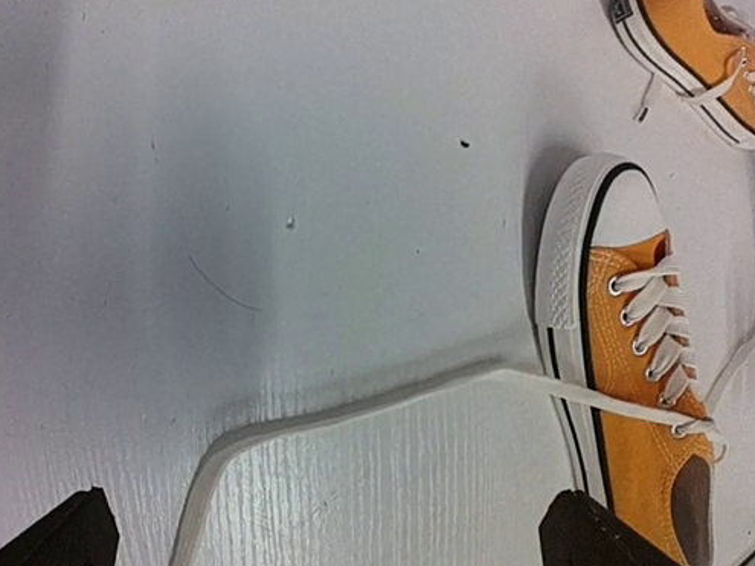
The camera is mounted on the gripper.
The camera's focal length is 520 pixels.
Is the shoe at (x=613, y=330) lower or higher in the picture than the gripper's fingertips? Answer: In the picture, the shoe at (x=613, y=330) appears higher than the gripper's fingertips.
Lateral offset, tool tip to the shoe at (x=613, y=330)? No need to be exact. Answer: That's 13 cm right.
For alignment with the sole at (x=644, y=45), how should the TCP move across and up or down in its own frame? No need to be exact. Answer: It's 21 cm right and 9 cm up.
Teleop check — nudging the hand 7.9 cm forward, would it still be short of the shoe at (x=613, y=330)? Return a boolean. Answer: True
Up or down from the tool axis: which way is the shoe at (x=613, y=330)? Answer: It's down.
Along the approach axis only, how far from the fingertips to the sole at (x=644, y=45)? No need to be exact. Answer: 26 cm.
